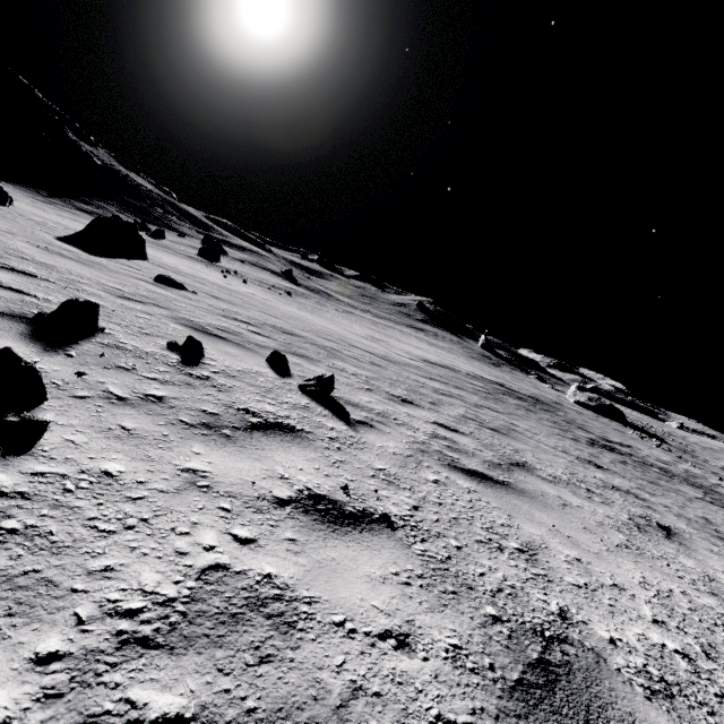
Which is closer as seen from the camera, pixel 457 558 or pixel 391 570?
pixel 391 570

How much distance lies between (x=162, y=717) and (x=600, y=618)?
2.24m

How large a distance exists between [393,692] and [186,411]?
2.01m

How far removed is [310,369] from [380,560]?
4.32 m

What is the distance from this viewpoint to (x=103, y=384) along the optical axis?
2369mm

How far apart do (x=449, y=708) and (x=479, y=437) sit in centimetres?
533

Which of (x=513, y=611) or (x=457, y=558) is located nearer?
(x=513, y=611)

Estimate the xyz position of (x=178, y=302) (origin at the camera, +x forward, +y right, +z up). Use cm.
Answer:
(702, -356, 115)

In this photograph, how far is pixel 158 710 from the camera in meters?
0.83

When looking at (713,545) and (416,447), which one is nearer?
(416,447)

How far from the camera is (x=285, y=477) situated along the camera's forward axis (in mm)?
2146

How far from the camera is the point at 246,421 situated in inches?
108

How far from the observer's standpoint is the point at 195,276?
1491 centimetres

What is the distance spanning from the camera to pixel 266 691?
3.15 ft

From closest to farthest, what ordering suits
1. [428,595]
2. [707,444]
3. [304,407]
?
[428,595] → [304,407] → [707,444]

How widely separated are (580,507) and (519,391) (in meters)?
22.4

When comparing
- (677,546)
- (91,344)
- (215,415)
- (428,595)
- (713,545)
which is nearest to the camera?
(428,595)

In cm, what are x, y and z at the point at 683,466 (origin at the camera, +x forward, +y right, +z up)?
(2059, 1831, -595)

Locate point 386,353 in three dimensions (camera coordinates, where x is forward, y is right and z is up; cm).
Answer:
(1546, 104, 36)

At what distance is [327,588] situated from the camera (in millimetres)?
1410

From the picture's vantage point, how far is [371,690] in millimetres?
1080

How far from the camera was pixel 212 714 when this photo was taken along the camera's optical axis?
863 mm

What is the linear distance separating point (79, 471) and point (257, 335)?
5.72 metres
